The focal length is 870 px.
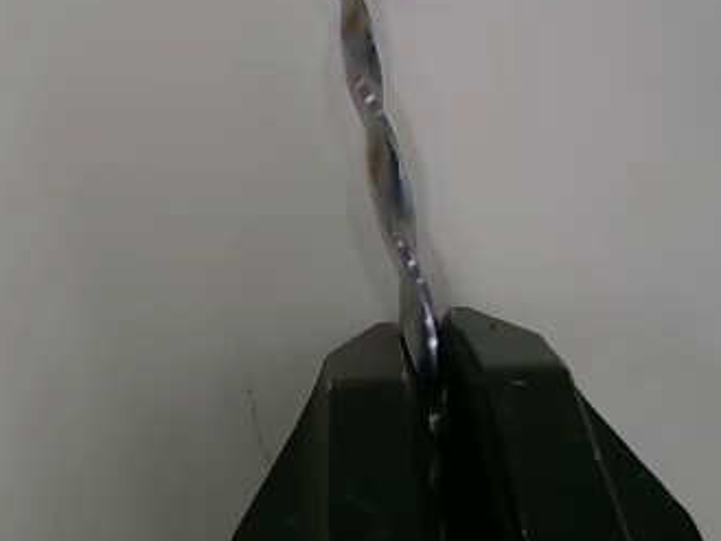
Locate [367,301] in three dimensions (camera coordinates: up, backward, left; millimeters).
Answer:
(-4, -106, -1)

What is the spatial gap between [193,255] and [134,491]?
2.9cm

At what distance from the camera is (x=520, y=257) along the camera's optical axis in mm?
105

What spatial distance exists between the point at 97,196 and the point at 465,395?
60 mm

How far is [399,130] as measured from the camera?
111 mm

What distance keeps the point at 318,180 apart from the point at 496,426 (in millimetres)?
50

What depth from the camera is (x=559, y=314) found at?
0.339 feet

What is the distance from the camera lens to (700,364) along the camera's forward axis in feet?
0.33

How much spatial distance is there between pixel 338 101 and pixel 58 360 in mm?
48

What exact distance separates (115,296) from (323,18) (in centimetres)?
4.6

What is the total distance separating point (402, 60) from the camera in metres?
0.11

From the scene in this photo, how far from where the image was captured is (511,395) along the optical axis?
0.07 m

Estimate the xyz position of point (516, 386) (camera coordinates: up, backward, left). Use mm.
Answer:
(-10, -74, -13)

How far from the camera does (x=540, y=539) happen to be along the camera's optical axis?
0.205ft

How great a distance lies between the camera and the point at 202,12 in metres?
0.12

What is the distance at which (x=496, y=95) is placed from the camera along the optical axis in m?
0.11

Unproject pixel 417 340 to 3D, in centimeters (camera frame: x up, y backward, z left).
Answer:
(-0.7, -9.1, -0.6)

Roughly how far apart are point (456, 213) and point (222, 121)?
1.31 inches
